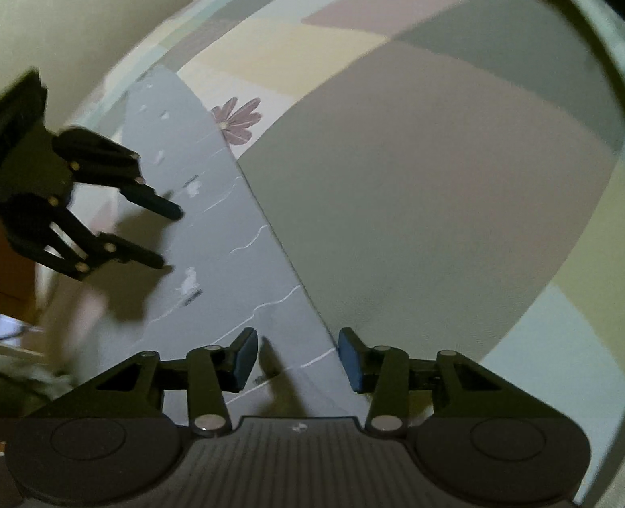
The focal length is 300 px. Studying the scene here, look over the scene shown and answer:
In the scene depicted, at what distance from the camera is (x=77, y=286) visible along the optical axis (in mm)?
299

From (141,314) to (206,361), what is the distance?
0.181 metres

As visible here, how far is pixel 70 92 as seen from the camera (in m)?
1.064

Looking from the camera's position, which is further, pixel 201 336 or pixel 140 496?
pixel 201 336

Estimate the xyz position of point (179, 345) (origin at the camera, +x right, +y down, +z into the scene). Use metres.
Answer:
(-0.098, 0.068, 0.198)

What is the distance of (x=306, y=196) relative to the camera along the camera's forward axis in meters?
0.204

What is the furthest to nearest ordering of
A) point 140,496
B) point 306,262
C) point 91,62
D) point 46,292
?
1. point 91,62
2. point 46,292
3. point 306,262
4. point 140,496

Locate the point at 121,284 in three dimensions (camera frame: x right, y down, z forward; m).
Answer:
(-0.191, 0.029, 0.254)

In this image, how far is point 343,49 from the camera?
26.2cm

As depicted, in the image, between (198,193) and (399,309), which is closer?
(399,309)

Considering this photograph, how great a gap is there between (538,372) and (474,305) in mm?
53

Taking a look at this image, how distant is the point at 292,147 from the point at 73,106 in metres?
1.787

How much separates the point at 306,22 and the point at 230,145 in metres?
0.236

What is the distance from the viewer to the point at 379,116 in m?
0.207

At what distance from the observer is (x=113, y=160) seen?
196 millimetres

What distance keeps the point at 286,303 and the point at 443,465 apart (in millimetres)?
146

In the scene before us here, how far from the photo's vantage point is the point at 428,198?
169mm

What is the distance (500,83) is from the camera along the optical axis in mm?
176

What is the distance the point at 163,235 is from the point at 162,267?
0.112ft

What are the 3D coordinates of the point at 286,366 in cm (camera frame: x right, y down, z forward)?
(-1.5, 6.5, 16.3)

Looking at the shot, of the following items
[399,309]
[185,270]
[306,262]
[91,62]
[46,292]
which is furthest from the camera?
[91,62]

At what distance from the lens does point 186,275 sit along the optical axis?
221 millimetres

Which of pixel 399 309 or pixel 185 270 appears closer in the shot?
pixel 399 309
